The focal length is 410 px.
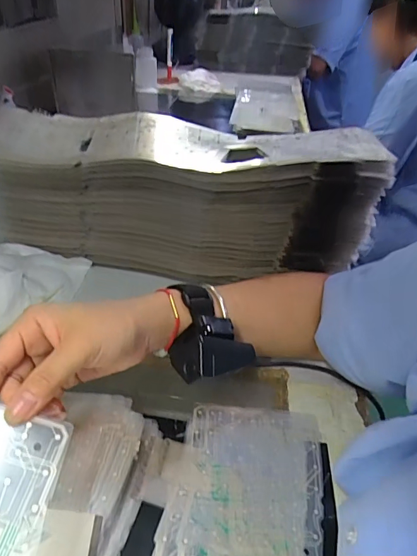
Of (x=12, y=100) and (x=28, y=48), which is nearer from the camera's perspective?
(x=12, y=100)

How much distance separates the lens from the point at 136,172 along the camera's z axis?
44.0 centimetres

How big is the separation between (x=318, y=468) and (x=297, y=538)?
0.198 ft

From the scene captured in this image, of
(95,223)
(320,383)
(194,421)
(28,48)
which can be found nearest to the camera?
(194,421)

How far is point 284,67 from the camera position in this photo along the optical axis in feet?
5.09

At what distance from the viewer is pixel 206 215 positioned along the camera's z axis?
45.6cm

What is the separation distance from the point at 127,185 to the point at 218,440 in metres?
0.28

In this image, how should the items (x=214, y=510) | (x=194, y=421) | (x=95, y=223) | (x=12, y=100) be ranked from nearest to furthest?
1. (x=214, y=510)
2. (x=194, y=421)
3. (x=95, y=223)
4. (x=12, y=100)

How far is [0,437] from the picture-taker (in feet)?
0.73

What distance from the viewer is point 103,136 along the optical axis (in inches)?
18.66

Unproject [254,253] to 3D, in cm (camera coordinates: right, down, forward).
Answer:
(5.2, -2.8, 47.4)

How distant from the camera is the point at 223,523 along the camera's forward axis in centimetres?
28.7

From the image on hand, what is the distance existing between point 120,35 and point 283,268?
1.25m

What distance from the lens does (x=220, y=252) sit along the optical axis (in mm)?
475

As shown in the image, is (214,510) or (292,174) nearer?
(214,510)

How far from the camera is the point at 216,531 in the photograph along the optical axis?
282mm

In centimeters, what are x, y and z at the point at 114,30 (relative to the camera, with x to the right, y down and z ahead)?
(-29.7, -76.9, 131.2)

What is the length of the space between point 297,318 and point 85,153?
0.29m

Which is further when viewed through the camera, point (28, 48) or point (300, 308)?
point (28, 48)

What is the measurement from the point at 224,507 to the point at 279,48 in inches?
66.53

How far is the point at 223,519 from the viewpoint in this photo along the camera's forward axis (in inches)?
11.42

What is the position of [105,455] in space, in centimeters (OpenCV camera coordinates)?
(-7.6, 13.2, 28.9)

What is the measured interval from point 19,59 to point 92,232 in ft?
1.89
